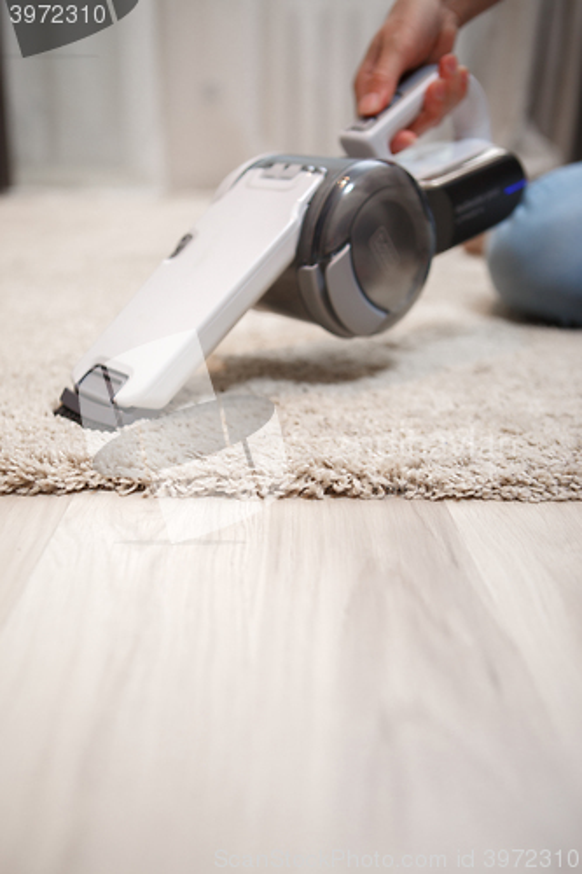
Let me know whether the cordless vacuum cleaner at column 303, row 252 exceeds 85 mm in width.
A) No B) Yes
B) Yes
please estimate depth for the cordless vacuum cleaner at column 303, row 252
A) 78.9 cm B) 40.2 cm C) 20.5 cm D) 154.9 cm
A) 78.9 cm
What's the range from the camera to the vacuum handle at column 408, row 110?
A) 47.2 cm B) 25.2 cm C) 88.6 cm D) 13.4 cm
C) 88.6 cm
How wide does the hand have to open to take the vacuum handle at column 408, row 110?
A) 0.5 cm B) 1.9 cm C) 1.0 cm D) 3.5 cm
D) 3.5 cm
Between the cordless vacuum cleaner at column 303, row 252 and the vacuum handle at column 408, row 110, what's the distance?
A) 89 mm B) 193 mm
B) 193 mm
